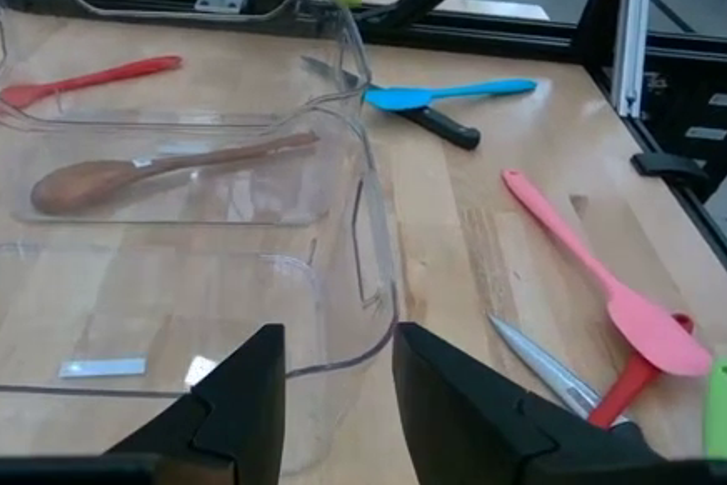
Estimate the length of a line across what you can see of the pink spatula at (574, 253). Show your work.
True size ≈ 18.1 cm
Opposite edges: (507, 186), (696, 375)
Size in pixels = sqrt((696 - 507)^2 + (375 - 186)^2) = 267 px
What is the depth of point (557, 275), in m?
0.36
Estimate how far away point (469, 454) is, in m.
0.07
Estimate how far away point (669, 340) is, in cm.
30.1
